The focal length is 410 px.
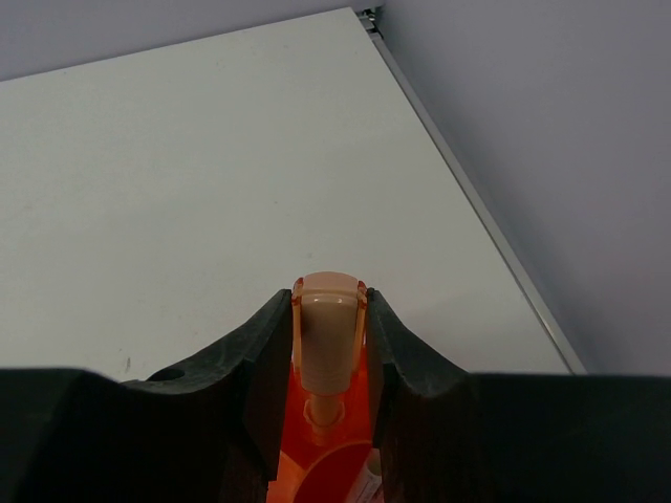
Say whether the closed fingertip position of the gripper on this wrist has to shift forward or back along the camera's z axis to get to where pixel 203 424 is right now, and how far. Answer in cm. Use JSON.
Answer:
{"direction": "back", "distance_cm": 9.1}

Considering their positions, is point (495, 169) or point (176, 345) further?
point (495, 169)

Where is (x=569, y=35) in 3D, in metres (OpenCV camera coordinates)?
(0.141, -0.134, 0.255)

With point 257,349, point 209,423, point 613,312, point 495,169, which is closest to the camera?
point 209,423

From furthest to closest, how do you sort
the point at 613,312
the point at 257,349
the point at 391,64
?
the point at 391,64 > the point at 613,312 > the point at 257,349

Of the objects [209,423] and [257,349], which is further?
[257,349]

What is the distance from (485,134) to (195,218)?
26.0cm

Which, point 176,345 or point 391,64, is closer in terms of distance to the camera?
point 176,345

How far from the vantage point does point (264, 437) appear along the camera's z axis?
99 millimetres

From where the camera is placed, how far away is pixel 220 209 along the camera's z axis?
0.332 metres

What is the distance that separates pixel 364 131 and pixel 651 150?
21.9 centimetres

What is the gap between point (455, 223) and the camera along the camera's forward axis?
0.341 m

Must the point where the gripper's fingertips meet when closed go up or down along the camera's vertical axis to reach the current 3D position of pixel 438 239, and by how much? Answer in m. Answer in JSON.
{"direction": "up", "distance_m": 0.026}

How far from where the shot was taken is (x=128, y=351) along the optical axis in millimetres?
281

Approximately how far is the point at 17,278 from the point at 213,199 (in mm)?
151

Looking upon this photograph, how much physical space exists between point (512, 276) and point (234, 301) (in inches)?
8.48

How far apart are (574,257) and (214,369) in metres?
0.310

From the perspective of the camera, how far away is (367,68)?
0.410m

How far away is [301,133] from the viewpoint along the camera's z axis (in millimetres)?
370

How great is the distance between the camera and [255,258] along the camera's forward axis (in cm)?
31.7

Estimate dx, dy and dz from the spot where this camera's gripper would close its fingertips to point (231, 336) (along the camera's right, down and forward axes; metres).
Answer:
(-0.021, 0.002, -0.051)

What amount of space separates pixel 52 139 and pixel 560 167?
413 millimetres

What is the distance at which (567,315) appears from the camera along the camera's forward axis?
33.6 cm

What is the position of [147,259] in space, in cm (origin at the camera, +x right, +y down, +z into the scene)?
(-15.0, 0.8, 31.0)

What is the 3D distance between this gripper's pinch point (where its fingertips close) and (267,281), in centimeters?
16.8

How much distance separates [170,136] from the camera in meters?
0.359

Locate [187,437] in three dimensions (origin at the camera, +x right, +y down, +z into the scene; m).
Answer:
(-0.021, 0.025, 0.053)
